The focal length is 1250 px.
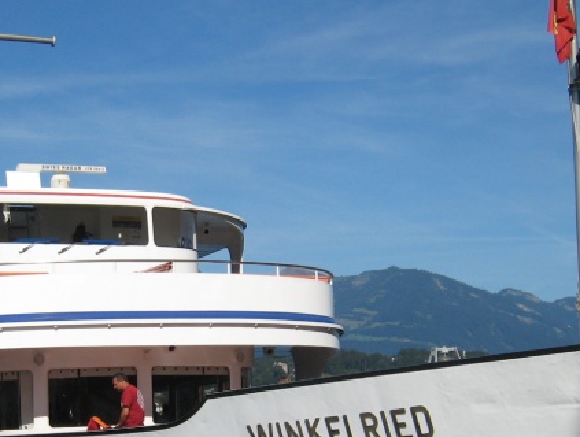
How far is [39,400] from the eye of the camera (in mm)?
14430

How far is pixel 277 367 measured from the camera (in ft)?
56.0

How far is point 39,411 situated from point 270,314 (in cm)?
295

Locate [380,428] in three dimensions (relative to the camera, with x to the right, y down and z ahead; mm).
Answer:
(751, 1742, 10388)

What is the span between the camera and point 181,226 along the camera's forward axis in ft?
57.6

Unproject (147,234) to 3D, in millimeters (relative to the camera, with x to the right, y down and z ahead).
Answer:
(-1910, 220, 16739)

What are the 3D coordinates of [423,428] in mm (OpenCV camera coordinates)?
(1073, 1696, 10134)

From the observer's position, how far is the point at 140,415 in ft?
43.0

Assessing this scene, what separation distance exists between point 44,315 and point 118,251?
6.65 ft

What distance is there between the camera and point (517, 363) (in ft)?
31.7

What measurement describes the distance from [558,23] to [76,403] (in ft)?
23.2

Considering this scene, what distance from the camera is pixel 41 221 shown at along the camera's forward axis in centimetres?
1638

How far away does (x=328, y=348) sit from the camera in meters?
15.3

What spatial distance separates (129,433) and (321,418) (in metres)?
2.41

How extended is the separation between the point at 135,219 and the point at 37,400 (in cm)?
340

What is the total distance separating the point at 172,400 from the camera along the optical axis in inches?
590

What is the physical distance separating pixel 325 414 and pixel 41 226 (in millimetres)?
6841

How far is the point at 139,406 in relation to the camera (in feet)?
43.2
